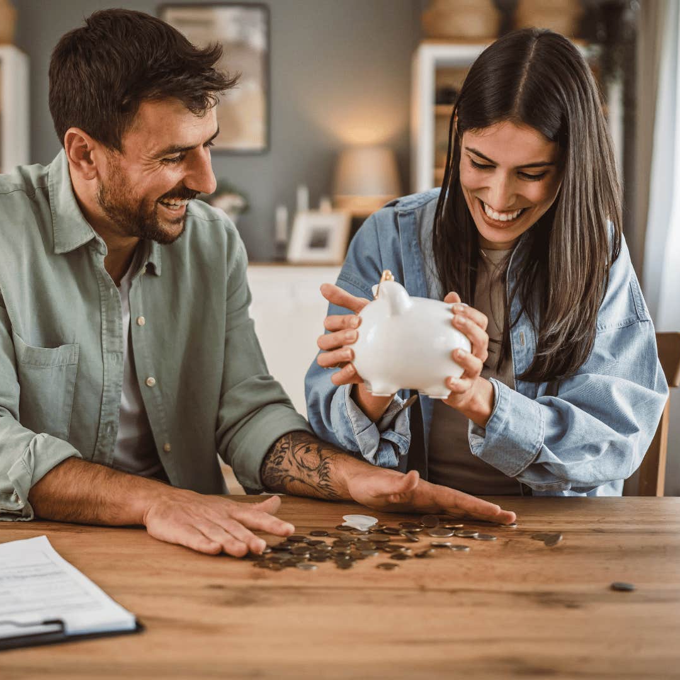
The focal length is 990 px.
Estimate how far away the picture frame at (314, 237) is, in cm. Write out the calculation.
Edges: (289, 237), (348, 237)
True size ≈ 31.9 cm
Size in the image = 348 - 289 = 59 px
Distance from the camera = focal length × true size / size in the image = 990 × 31.9 / 59 = 535.3 cm
